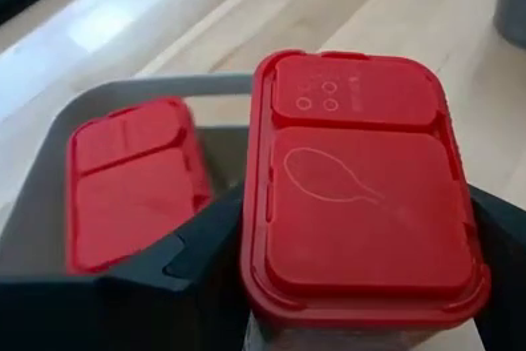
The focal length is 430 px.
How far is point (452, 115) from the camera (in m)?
0.25
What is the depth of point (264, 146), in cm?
9.4
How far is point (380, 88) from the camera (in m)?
0.10
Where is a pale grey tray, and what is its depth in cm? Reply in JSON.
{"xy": [141, 91], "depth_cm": 18.1}
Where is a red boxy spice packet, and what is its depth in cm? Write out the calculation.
Position in the image: (360, 209)
Edge pixels: (243, 206), (470, 206)
Size in pixels = 470 − 243 = 227 px
Real size ≈ 4.4 cm
Distance from the camera = focal length × real size / size in pixels = 430 × 4.4 / 227 = 8.3 cm
